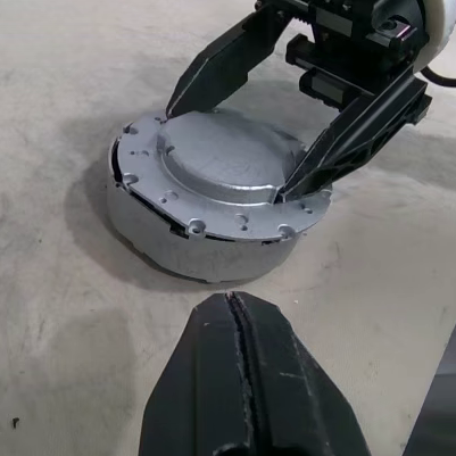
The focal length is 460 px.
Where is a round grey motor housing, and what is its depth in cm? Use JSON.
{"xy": [197, 177], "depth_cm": 18.0}
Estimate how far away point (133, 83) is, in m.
0.29
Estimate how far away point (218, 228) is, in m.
0.17
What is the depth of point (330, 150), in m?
0.18
